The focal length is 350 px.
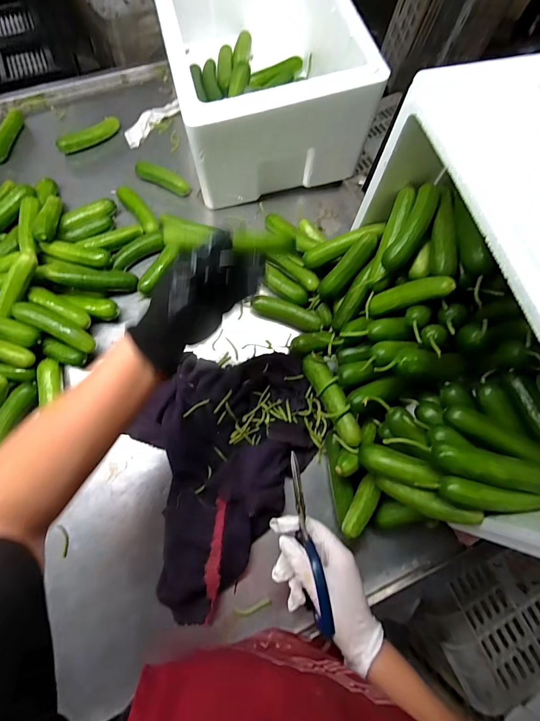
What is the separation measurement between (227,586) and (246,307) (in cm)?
38.8

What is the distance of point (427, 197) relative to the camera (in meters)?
0.44

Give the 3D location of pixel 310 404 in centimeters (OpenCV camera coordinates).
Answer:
(5.8, 6.1, 53.1)

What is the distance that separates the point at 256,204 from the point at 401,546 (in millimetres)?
586

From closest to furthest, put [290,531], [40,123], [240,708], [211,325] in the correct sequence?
[240,708]
[211,325]
[290,531]
[40,123]

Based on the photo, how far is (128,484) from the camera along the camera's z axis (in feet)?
1.61

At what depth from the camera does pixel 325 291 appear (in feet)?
1.75

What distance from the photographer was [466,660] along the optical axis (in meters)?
0.70

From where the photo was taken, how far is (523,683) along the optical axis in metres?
0.69

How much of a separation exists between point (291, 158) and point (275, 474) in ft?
1.66

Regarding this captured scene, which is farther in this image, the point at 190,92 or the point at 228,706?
the point at 190,92

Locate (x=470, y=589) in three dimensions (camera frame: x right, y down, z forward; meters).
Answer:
(0.364, 0.414, 0.719)

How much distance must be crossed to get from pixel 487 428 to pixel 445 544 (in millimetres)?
194

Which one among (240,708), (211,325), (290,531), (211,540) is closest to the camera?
(240,708)

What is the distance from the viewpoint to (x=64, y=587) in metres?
0.45

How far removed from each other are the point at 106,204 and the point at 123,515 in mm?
505

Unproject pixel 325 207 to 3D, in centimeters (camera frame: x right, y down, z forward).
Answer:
(10.6, -29.7, 65.7)

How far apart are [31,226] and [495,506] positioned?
0.72m

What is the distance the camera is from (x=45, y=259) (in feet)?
1.77

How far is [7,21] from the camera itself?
39.86 inches

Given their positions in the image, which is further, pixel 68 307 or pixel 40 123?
pixel 40 123

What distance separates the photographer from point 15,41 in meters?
0.96

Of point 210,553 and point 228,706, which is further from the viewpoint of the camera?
point 210,553
